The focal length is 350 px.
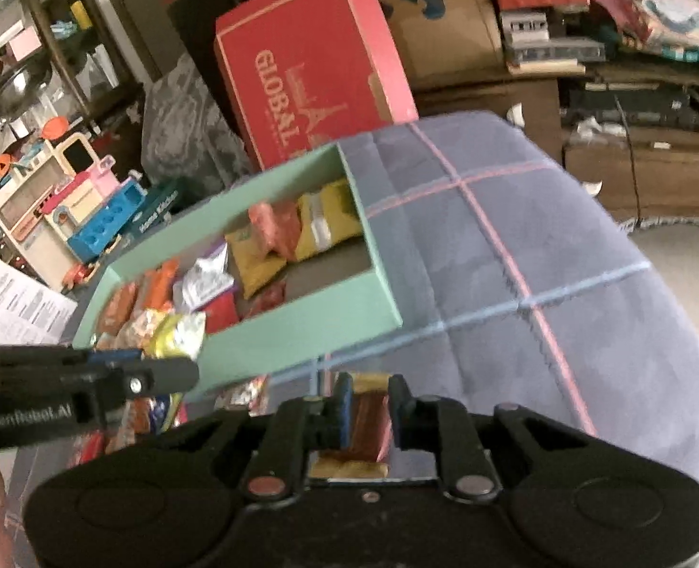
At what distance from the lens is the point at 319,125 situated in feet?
2.009

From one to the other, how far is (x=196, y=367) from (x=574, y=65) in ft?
2.427

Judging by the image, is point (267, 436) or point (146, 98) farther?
point (146, 98)

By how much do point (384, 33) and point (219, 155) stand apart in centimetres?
65.9

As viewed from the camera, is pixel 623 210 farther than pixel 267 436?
Yes

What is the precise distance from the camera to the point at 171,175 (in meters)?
1.112

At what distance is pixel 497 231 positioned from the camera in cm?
28.3

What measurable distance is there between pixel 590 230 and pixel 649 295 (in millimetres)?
82

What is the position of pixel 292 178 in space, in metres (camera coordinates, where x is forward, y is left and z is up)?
(0.411, 0.070, 0.127)

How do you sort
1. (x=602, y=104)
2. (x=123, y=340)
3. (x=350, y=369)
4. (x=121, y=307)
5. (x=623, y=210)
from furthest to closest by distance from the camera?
1. (x=623, y=210)
2. (x=602, y=104)
3. (x=121, y=307)
4. (x=123, y=340)
5. (x=350, y=369)

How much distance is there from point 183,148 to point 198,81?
0.228 metres

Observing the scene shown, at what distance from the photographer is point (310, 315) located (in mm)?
232

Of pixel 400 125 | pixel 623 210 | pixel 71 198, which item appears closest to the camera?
pixel 400 125

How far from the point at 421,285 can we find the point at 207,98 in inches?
39.11

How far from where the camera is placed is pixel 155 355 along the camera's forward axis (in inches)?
6.30

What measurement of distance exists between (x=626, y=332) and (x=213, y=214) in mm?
448

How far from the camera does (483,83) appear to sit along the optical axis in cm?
57.3

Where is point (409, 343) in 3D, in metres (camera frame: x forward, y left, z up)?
(0.238, -0.041, -0.040)

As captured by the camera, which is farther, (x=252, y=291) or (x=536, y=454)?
(x=252, y=291)

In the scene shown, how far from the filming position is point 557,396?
0.564ft

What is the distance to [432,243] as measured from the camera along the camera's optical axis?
298 mm

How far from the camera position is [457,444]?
0.218 ft

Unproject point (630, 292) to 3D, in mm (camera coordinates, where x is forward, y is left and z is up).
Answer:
(198, -202, -4)
